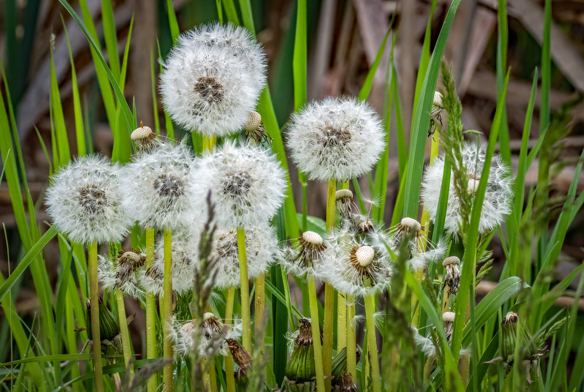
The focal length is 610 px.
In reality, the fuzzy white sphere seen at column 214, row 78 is 0.04 m wide.
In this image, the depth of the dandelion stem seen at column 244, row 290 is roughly 0.25 m.
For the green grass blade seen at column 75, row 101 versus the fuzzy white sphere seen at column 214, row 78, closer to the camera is the fuzzy white sphere.
